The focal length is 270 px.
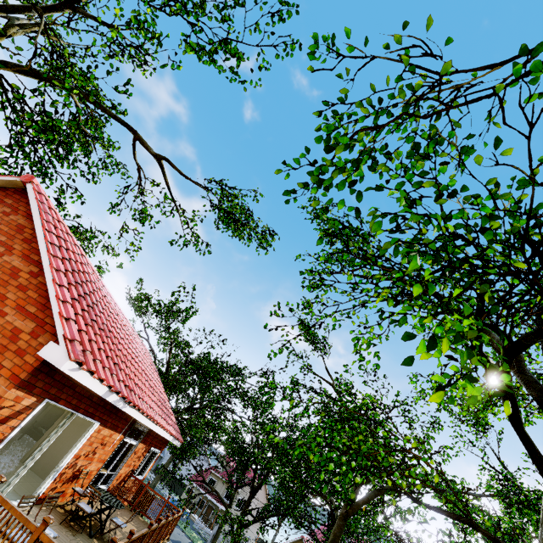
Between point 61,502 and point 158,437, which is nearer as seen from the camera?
point 61,502

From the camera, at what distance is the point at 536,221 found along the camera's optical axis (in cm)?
291

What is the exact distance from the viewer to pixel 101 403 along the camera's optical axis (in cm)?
788

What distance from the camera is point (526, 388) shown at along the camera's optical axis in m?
5.07

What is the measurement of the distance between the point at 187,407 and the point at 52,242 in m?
28.2

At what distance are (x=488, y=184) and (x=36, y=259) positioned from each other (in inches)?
365

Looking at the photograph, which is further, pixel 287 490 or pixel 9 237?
pixel 287 490

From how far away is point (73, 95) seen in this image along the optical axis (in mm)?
11094

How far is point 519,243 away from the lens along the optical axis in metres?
3.60

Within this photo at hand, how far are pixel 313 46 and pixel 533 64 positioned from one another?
2.85m

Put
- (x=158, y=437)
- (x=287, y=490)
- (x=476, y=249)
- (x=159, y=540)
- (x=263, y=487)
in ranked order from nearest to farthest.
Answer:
(x=476, y=249)
(x=159, y=540)
(x=158, y=437)
(x=287, y=490)
(x=263, y=487)

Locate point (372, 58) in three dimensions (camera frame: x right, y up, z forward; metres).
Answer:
(1.36, 2.85, 3.64)

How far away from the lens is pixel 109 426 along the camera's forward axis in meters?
8.87

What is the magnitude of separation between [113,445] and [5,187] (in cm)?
925

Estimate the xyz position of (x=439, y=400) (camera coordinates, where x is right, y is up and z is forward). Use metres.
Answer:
(1.34, -1.03, 2.16)

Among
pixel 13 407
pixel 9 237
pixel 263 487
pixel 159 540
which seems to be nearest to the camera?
pixel 13 407

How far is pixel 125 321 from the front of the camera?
1317cm

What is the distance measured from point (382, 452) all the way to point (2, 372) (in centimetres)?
765

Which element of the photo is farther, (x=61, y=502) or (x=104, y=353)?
(x=61, y=502)

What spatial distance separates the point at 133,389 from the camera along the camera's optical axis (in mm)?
9008

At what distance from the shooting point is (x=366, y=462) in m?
5.65

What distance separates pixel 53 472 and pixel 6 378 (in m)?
4.15

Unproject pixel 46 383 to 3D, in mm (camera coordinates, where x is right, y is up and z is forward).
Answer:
(-4758, -2356, 5734)
